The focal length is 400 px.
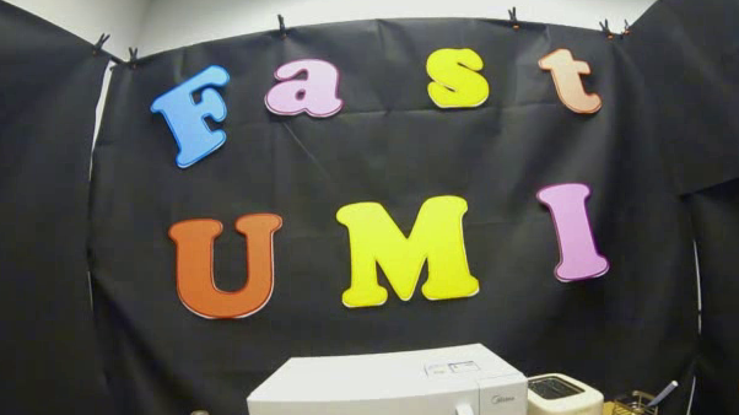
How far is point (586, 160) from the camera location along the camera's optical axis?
965mm

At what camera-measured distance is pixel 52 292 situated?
0.700 m

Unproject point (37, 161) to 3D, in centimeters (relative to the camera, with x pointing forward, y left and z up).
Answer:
(74.7, 86.0, 17.6)

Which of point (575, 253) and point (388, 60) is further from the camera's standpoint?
point (388, 60)

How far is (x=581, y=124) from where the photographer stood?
39.82 inches

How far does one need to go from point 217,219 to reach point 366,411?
0.708 m

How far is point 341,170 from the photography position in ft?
3.376

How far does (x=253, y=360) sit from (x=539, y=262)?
0.755 metres

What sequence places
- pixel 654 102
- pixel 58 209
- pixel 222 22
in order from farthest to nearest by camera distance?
pixel 222 22
pixel 654 102
pixel 58 209

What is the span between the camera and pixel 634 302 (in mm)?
831

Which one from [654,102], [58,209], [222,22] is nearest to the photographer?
[58,209]

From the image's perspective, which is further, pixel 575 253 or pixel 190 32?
pixel 190 32

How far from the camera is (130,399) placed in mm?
770

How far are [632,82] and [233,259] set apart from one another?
1362 millimetres

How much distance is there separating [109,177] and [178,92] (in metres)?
0.367

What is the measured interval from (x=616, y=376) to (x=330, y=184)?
3.129ft

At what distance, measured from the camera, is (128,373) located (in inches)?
31.21

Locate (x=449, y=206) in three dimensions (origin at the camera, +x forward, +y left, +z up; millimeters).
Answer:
(985, -205, 4)

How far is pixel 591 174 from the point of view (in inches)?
37.32

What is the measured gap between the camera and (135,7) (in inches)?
62.95

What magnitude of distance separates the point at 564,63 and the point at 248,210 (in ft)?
3.574

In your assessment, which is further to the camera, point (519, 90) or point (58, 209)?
point (519, 90)

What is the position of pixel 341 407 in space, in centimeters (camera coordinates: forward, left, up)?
(44.0, 3.5, -28.8)
